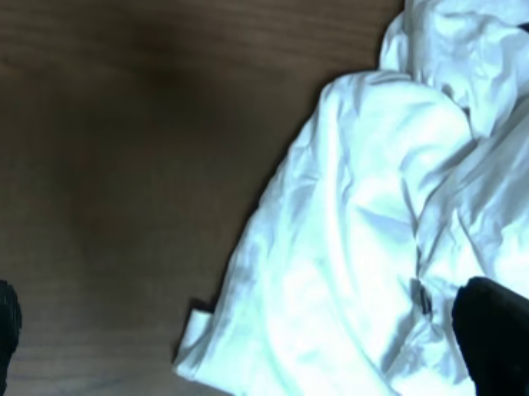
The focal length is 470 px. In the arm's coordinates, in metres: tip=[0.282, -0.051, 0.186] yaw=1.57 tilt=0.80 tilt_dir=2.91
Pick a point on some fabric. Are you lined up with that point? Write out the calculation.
Fabric: pixel (488, 162)
Where the gripper would land, going straight down: (159, 294)
Offset right in the picture ≈ 0.192 m
Offset up in the picture ≈ 0.079 m
Picture right, in the arm's axes = (cos(yaw), sin(yaw)) = (cos(1.57), sin(1.57)) = (0.001, 1.000)
Picture up, in the arm's axes = (-sin(yaw), cos(yaw)) = (-1.000, 0.001)
Move = offset right × picture right + offset up × picture up = 0.192 × (0.001, 1.000) + 0.079 × (-1.000, 0.001) = (-0.079, 0.192) m
Target = tip + move = (0.282, -0.051) + (-0.079, 0.192) = (0.203, 0.141) m
Distance to move = √((-0.079)² + 0.192²) = 0.208 m
Lined up (within 0.02 m)? 0.208 ≥ 0.02, so no
